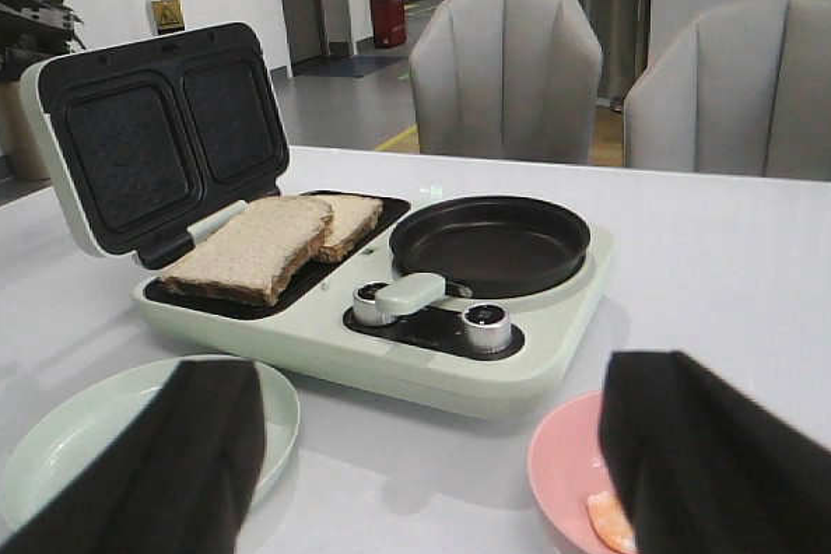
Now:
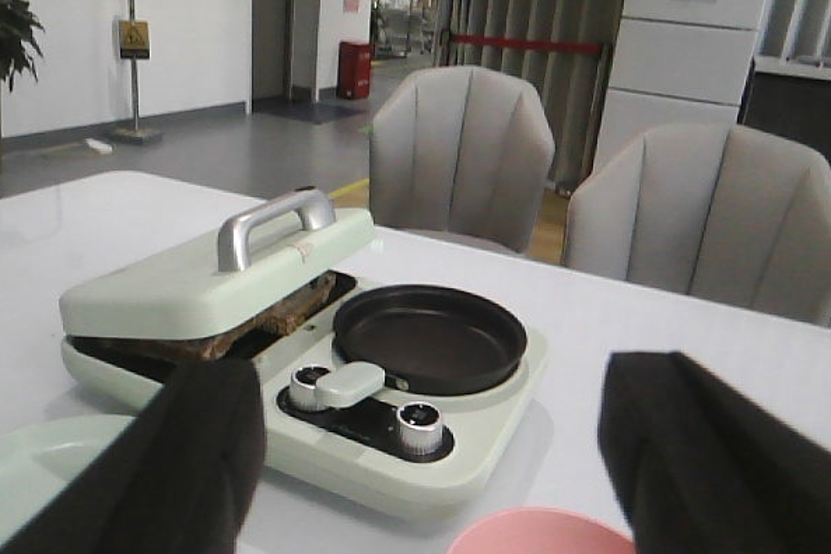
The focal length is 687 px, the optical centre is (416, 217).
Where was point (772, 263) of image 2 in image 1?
out of view
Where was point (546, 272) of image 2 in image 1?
[607, 175]
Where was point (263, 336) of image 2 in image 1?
[320, 266]
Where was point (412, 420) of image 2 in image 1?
[478, 321]
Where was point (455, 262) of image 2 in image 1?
[509, 177]
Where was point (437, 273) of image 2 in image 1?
[492, 190]
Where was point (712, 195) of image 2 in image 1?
[778, 72]
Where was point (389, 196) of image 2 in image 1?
[439, 134]
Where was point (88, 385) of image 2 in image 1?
[165, 331]
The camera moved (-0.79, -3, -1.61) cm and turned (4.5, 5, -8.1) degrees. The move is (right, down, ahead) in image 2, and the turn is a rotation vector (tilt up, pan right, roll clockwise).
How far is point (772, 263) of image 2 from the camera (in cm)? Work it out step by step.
In image 1: out of view, so can't triangulate
Depth: about 122.4 cm
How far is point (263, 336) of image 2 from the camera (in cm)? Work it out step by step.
In image 1: (320, 266)
Lens distortion: small
With the camera's turn undone = (320, 266) rotated by (-4.5, -5, 8.1) degrees = (247, 303)
Parallax in y = 303 - 336 = -33 px
Pixels from centre = 303 - 217 = 86 px
Depth = (focal length * move down - pixels from centre * move ahead) / parallax = (687 * (-3) - 86 * (-1.61)) / (-33) = (-2061 - (-138.46)) / (-33) = -1922.54 / (-33) = 58.3 cm
